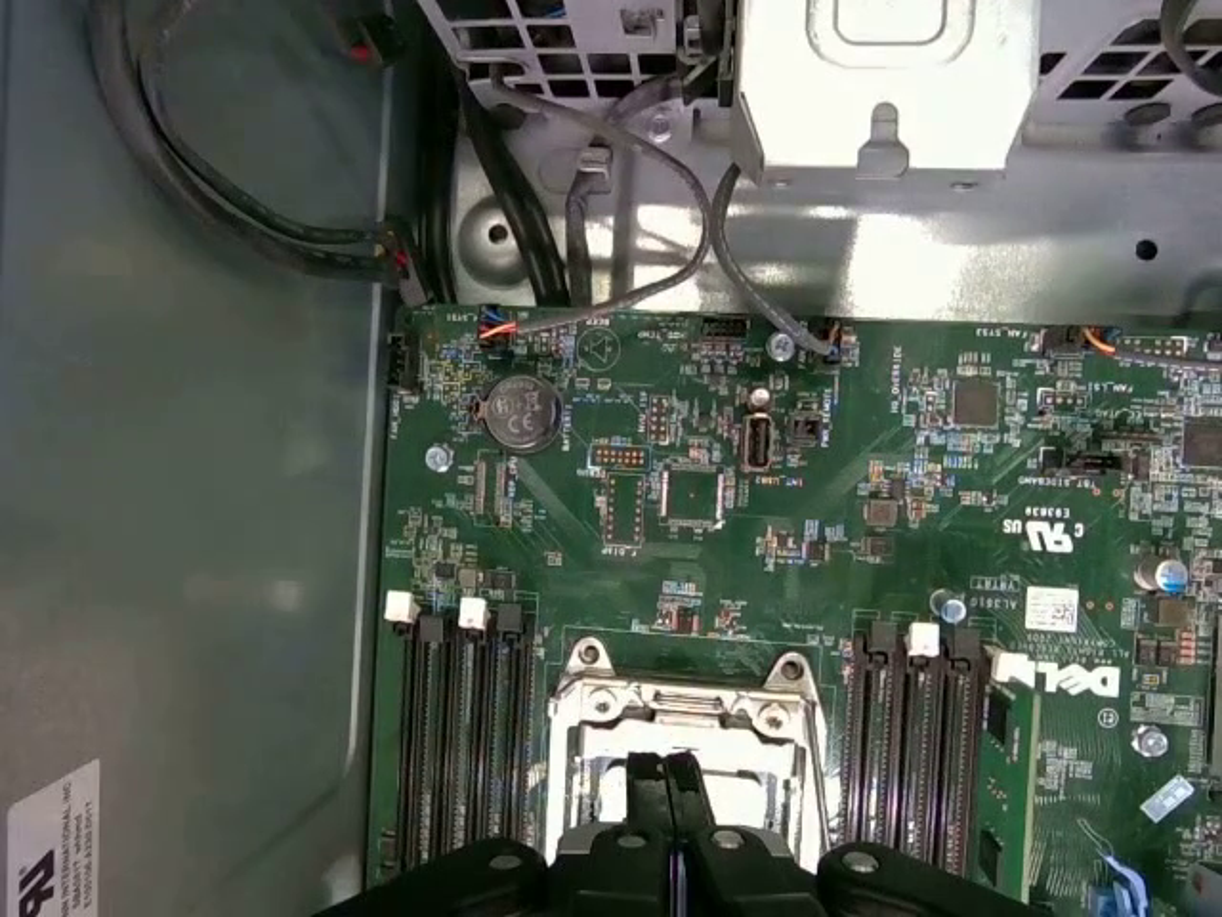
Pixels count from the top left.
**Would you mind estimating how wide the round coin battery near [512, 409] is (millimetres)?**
22 mm

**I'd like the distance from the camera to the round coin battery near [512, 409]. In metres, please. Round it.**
0.21 m

